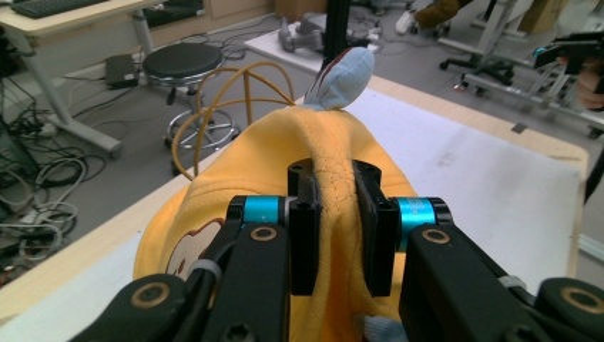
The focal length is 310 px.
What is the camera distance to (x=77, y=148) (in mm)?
1512

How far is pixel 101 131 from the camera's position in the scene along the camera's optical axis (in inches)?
64.12

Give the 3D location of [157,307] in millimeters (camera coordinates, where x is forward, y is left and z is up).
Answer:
(51, 24, -23)

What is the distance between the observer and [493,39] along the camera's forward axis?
6.925 ft

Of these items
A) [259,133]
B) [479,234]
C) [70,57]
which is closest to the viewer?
[259,133]

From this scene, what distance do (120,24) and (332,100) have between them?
1.888 meters

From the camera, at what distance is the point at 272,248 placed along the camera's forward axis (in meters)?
0.064

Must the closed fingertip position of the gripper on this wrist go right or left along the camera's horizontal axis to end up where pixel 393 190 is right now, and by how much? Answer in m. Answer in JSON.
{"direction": "right", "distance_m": 0.038}

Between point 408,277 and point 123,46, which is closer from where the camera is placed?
point 408,277

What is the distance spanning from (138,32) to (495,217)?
6.065 ft

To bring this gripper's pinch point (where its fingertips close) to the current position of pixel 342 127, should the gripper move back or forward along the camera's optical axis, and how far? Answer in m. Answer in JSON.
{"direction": "forward", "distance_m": 0.022}

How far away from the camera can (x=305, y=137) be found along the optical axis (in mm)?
120

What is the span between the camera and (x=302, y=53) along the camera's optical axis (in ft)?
7.663

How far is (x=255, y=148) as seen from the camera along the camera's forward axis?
161 millimetres

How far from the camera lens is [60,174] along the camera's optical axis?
138.3 centimetres

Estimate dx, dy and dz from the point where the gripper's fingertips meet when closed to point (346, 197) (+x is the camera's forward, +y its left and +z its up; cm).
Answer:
(-2.1, -0.4, 0.0)

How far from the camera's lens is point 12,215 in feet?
3.904

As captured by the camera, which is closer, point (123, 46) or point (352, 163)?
point (352, 163)

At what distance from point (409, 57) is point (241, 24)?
1.529 metres

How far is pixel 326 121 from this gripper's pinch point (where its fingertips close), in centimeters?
3.3

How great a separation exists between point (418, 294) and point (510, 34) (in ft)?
12.028

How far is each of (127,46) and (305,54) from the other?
3.900ft

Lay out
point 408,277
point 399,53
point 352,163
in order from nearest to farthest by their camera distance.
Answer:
1. point 408,277
2. point 352,163
3. point 399,53

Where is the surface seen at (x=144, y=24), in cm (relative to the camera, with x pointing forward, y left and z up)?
(164.5, 84.5, 78.3)

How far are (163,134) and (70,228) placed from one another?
2.051 ft

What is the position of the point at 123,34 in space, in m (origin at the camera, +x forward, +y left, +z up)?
(1.636, 0.954, 0.726)
